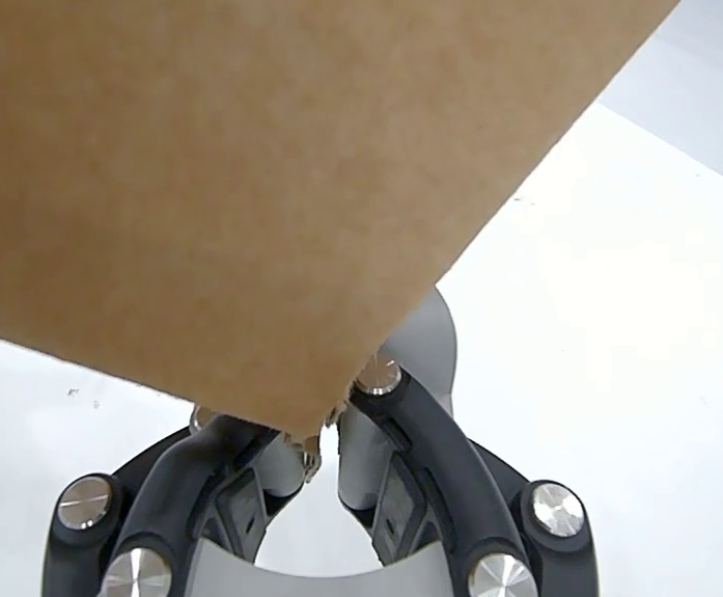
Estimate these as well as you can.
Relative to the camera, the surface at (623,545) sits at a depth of 220 mm.
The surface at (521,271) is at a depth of 310 mm.
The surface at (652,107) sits 1468 mm from the camera.
